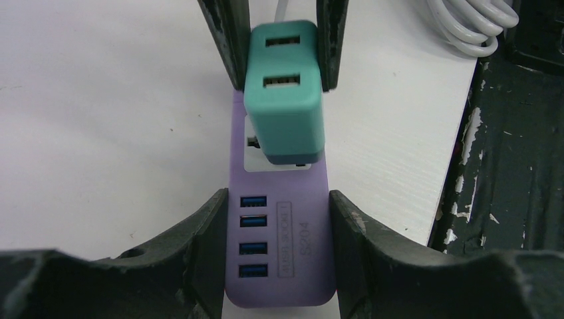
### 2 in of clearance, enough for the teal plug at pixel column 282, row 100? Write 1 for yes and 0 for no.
1

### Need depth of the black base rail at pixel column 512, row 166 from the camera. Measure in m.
0.175 m

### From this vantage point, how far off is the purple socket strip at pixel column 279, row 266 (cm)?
12.3 cm

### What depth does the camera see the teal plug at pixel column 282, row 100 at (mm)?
90 mm

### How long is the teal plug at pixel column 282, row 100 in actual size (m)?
0.055 m

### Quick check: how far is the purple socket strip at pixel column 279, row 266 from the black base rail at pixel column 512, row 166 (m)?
0.157 m

